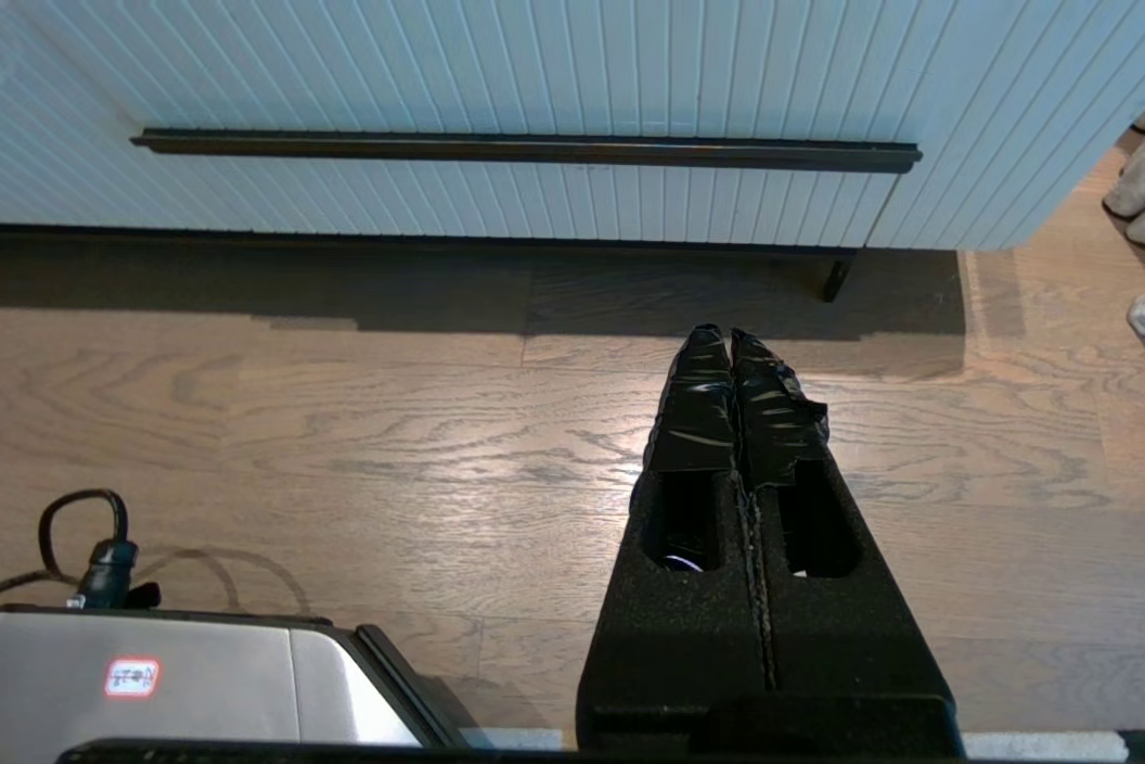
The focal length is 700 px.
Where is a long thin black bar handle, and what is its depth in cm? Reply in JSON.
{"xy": [528, 150], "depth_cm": 52.1}
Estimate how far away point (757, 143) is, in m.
0.510
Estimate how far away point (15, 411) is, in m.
0.736
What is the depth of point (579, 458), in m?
0.712
